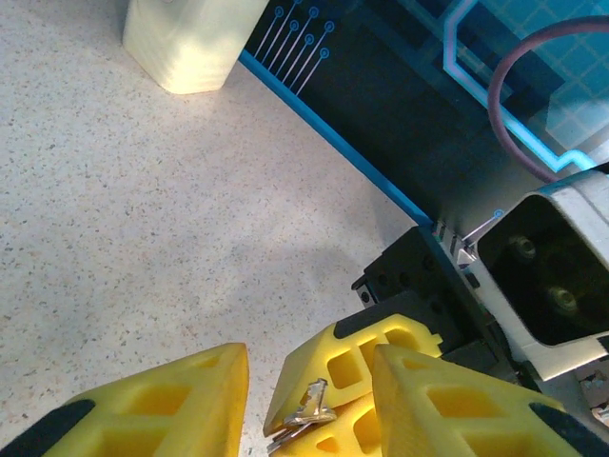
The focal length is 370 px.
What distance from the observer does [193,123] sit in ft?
1.604

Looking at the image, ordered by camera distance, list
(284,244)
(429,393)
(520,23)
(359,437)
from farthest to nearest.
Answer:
(520,23)
(284,244)
(359,437)
(429,393)

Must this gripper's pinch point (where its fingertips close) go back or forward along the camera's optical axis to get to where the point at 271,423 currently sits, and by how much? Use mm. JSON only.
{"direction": "forward", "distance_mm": 27}

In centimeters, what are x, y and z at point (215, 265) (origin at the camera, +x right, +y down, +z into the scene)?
(-9.1, 3.8, 37.7)

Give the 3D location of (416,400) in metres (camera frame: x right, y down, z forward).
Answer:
(0.019, 0.030, 0.064)

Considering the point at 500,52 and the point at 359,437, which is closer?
the point at 359,437

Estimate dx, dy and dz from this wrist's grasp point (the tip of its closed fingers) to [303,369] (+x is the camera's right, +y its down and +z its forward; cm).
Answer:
(-0.2, 1.3, 3.0)

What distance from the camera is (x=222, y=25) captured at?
454 millimetres

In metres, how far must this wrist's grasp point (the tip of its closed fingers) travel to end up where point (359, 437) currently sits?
0.045

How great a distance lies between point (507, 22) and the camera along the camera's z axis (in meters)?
0.528

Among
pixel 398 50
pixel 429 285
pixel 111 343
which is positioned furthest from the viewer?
pixel 398 50

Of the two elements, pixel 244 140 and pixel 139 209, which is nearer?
pixel 139 209

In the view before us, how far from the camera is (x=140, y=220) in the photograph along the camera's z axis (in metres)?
0.359

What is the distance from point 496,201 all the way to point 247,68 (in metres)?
0.510

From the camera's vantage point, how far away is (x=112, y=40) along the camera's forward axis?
19.65 inches

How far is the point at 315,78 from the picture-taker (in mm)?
687

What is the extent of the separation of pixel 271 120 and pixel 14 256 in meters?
0.411

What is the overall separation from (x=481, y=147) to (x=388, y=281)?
54.1 centimetres

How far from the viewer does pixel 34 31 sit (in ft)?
1.413

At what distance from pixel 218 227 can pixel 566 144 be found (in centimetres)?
54.1

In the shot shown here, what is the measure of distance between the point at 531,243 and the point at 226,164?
1.331ft

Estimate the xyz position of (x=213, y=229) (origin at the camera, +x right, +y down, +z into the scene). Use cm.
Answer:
(-9.9, 0.2, 40.3)

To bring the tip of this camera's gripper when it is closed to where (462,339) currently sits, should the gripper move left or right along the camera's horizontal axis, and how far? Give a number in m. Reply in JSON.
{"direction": "right", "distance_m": 0.061}

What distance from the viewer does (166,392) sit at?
0.071 metres

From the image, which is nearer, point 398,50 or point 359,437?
point 359,437

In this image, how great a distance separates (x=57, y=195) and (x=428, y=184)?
1.913ft

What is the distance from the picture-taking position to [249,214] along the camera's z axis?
44.7cm
